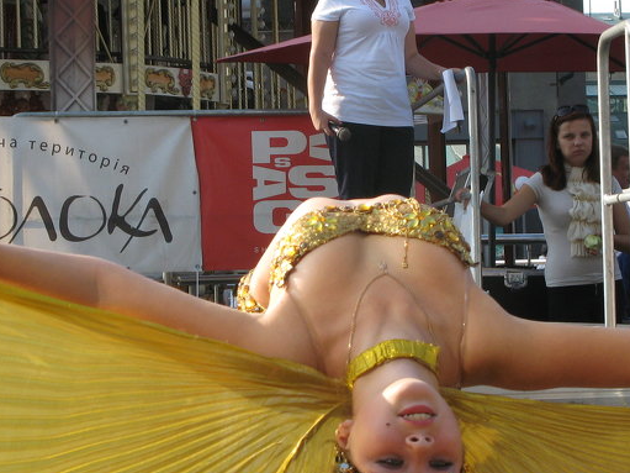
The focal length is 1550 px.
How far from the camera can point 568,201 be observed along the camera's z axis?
796 cm

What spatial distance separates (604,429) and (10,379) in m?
1.58

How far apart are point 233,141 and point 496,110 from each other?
7256 millimetres

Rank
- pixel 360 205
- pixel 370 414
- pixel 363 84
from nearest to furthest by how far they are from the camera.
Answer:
pixel 370 414, pixel 360 205, pixel 363 84

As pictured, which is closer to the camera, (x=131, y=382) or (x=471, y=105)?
(x=131, y=382)

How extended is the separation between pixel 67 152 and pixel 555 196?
271 centimetres

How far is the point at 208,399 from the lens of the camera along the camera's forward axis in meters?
3.92

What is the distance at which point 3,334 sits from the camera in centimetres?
396

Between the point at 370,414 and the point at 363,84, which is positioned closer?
the point at 370,414

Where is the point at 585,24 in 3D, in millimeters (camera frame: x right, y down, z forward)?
(1931, -1519, 11209)

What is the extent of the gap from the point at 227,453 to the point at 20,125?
5.05 meters

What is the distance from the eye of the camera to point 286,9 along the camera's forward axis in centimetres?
2853

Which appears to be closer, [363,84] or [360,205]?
[360,205]

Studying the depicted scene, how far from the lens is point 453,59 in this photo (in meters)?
12.6

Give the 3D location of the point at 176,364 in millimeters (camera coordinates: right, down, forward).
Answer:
(-353, 328, 3946)

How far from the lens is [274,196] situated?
869 cm

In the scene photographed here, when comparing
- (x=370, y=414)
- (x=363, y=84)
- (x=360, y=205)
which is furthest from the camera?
(x=363, y=84)

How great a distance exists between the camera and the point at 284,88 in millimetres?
18297

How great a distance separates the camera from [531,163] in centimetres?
3878

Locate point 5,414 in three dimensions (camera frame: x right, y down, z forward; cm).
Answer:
(-78, 45, 384)

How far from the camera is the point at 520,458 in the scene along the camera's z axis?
13.4 ft

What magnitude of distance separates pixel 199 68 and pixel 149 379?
36.5 feet

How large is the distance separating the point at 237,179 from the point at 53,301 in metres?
4.80
